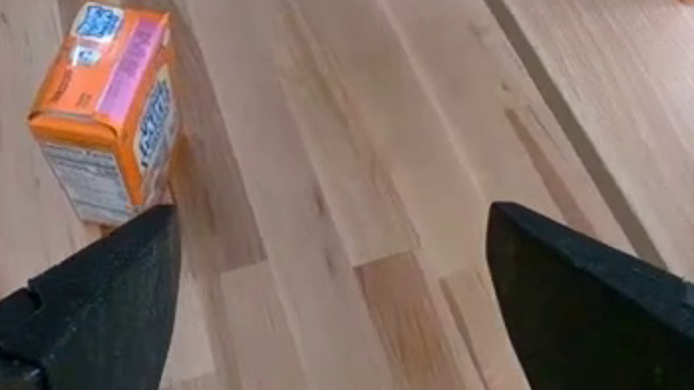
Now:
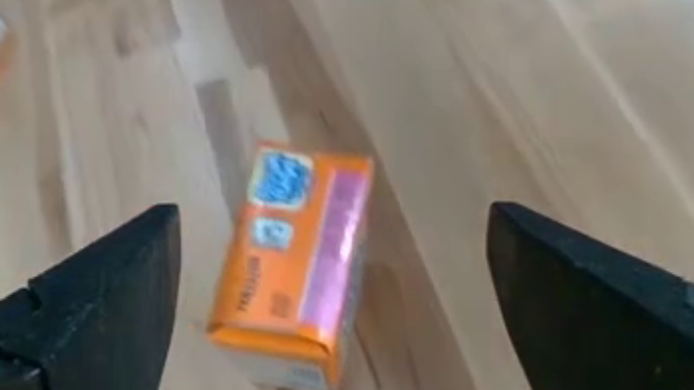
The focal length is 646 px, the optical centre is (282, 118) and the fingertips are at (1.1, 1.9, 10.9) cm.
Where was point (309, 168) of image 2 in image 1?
[119, 16]
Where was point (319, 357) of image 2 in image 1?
[109, 138]
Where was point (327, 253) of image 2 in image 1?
[124, 70]
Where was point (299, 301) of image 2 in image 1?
[98, 98]
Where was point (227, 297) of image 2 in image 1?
[45, 93]
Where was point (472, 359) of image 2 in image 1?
[253, 196]
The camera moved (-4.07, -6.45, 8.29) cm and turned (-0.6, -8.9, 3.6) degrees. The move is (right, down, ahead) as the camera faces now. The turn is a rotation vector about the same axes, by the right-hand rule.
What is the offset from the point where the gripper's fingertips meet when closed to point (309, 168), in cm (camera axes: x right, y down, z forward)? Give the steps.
In image 1: (119, 16)
Lens distortion: small
Without the rotation = (119, 16) rotated by (0.6, 8.9, -3.6) degrees = (216, 19)
Parallax in y = 19 - 168 = -149 px
Pixels from centre = 19 - 118 = -99 px
Depth = (focal length * move down - pixels from centre * move ahead) / parallax = (646 * (-6.45) - (-99) * 8.29) / (-149) = (-4166.7 - (-820.71)) / (-149) = -3345.99 / (-149) = 22.5 cm
Right of the camera = (x - centre x) * depth / focal length = (309 - 282) * 22.5 / 646 = 0.9 cm
Down from the camera = (y - centre y) * depth / focal length = (168 - 118) * 22.5 / 646 = 1.7 cm
From the fingertips = (right, down, depth) - fingertips = (0.9, 1.7, 22.5) - (1.1, 1.9, 10.9) = (-0.2, -0.2, 11.6) cm
Is that point where the fingertips would close? no
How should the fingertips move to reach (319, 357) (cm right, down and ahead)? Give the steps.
In image 1: (109, 138)
Lens distortion: small
Without the rotation = (109, 138) rotated by (0.6, 8.9, -3.6) degrees = (214, 138)
Parallax in y = 138 - 357 = -219 px
Pixels from centre = 138 - 118 = 20 px
Depth = (focal length * move down - pixels from centre * move ahead) / parallax = (646 * (-6.45) - 20 * 8.29) / (-219) = (-4166.7 - 165.8) / (-219) = -4332.5 / (-219) = 19.8 cm
Right of the camera = (x - centre x) * depth / focal length = (319 - 282) * 19.8 / 646 = 1.1 cm
Down from the camera = (y - centre y) * depth / focal length = (357 - 118) * 19.8 / 646 = 7.3 cm
From the fingertips = (right, down, depth) - fingertips = (1.1, 7.3, 19.8) - (1.1, 1.9, 10.9) = (0.0, 5.4, 8.9) cm
Is that point where the fingertips would close? no
